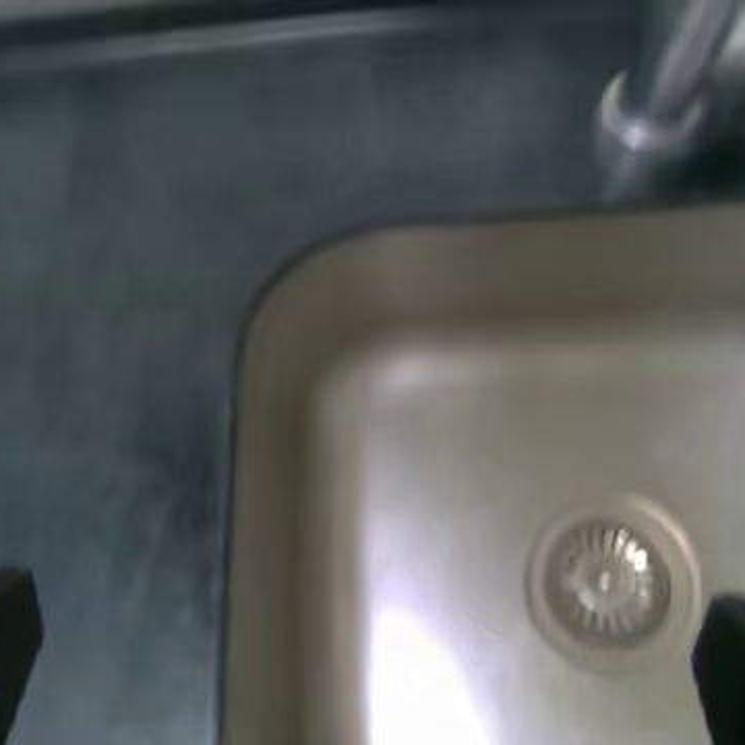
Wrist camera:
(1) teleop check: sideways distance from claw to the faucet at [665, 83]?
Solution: 5.5 inches to the right
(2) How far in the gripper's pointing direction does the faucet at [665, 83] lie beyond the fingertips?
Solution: approx. 11.6 inches
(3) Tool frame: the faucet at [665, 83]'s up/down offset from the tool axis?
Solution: 1.9 inches up
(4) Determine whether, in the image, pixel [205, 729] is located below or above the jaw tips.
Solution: below
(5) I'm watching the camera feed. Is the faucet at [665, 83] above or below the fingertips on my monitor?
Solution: above
